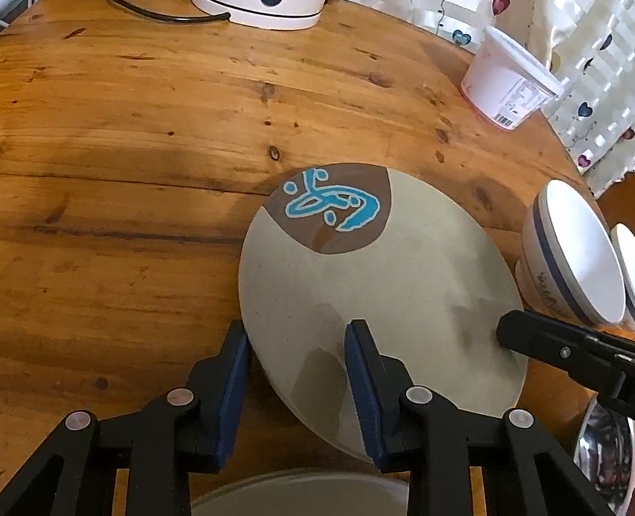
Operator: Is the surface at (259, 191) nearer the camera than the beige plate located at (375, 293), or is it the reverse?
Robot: the beige plate located at (375, 293)
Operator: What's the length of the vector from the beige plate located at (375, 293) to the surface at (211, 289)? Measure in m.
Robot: approximately 0.074m
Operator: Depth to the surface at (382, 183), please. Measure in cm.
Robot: approximately 18.5cm
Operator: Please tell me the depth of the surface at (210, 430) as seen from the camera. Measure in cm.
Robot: approximately 7.1cm
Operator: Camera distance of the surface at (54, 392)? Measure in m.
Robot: approximately 0.103m
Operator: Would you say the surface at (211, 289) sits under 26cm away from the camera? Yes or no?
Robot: yes
